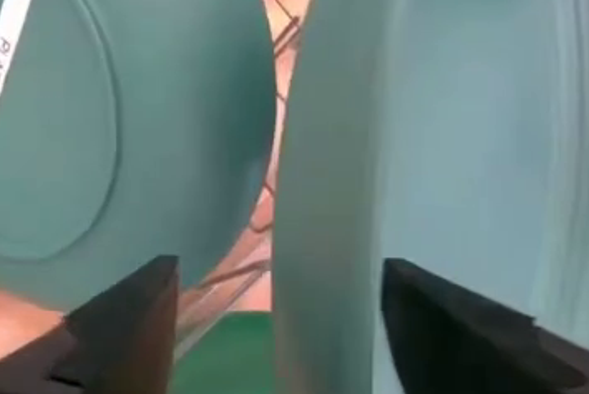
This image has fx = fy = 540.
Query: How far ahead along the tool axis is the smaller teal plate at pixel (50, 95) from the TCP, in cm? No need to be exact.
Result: ~12 cm
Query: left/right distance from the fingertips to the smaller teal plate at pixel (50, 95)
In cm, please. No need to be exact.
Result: 8 cm left
